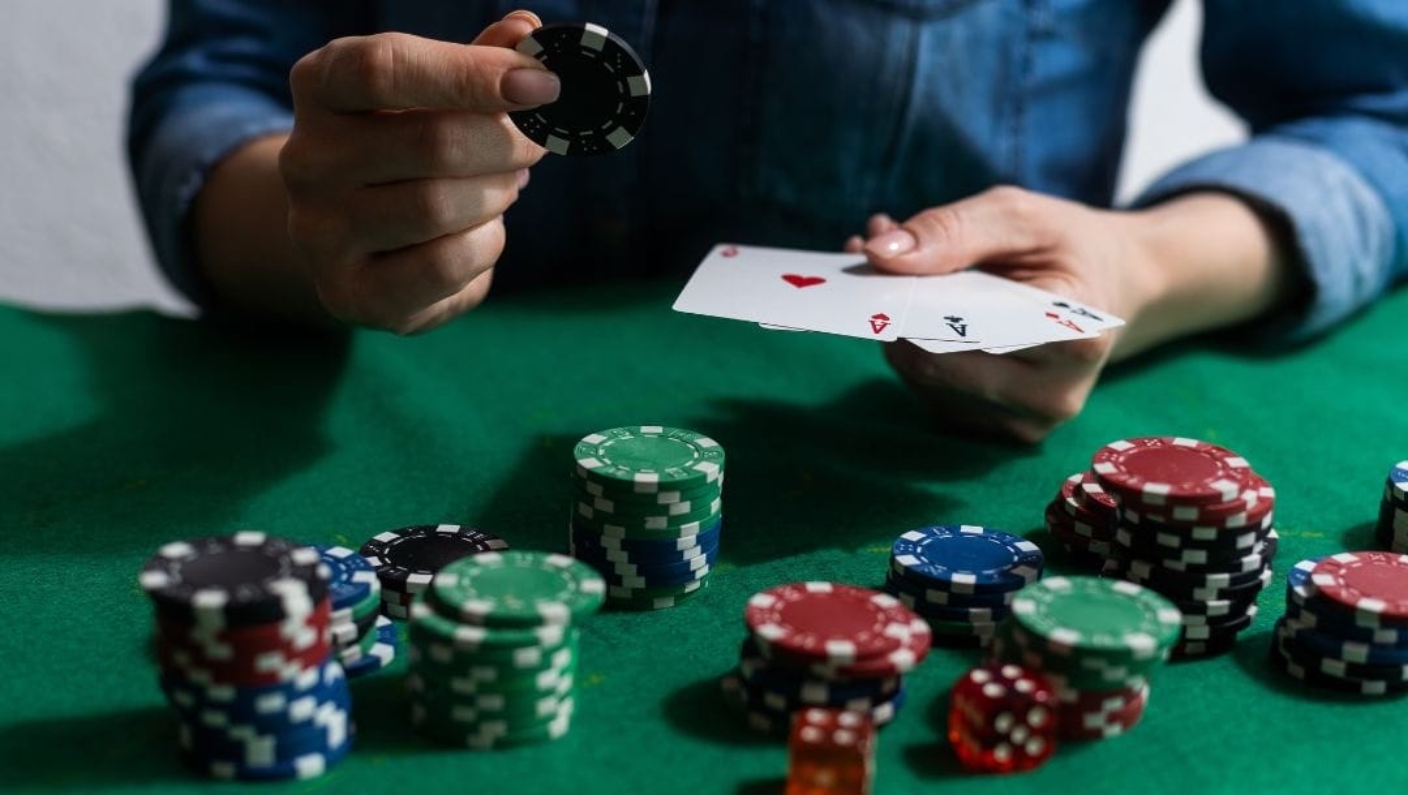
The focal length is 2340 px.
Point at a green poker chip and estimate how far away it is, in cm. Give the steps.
Position in the image: (518, 589)
Endpoints: (429, 589), (604, 589)
Apparent size = 604 - 429 = 175 px
Physical size ≈ 4.0 cm
Distance = focal length · physical size / apparent size = 2340 · 4.0 / 175 = 53.5 cm
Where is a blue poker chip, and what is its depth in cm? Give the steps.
Position in the image: (256, 696)
Endpoints: (168, 703), (347, 690)
Apparent size = √((347 - 168)² + (703 - 690)²) = 179 px
Physical size ≈ 3.9 cm
Distance = focal length · physical size / apparent size = 2340 · 3.9 / 179 = 51.0 cm
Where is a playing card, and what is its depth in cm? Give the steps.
Position in the image: (798, 289)
Endpoints: (689, 282), (909, 304)
Apparent size = √((909 - 689)² + (304 - 282)²) = 221 px
Physical size ≈ 6.5 cm
Distance = focal length · physical size / apparent size = 2340 · 6.5 / 221 = 68.8 cm
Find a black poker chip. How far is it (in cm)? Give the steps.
Position in the image: (234, 580)
Endpoints: (140, 581), (329, 578)
Apparent size = √((329 - 140)² + (581 - 578)²) = 189 px
Physical size ≈ 4.1 cm
Distance = focal length · physical size / apparent size = 2340 · 4.1 / 189 = 50.8 cm
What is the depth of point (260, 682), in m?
0.506
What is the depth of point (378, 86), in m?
0.617
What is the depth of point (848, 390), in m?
0.785
